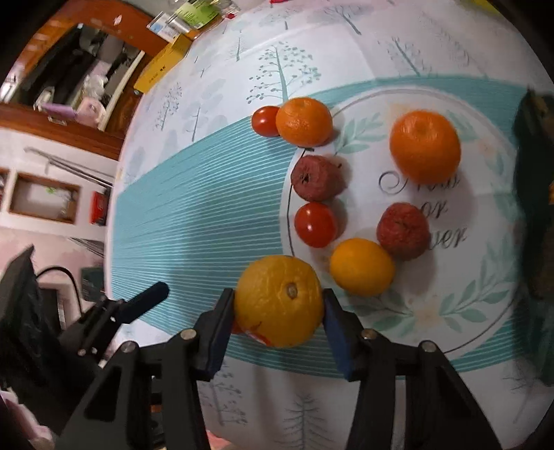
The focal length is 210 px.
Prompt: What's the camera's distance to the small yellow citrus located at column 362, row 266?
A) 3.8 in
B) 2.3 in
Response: A) 3.8 in

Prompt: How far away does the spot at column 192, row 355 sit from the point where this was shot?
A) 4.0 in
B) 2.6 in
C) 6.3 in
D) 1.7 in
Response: B) 2.6 in

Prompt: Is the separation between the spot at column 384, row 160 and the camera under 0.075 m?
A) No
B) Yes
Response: A) No

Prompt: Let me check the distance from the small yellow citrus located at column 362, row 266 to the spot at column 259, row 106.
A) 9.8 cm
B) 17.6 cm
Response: B) 17.6 cm

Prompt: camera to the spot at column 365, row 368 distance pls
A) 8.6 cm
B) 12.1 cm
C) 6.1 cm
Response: C) 6.1 cm

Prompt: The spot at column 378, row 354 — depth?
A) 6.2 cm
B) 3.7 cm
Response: A) 6.2 cm

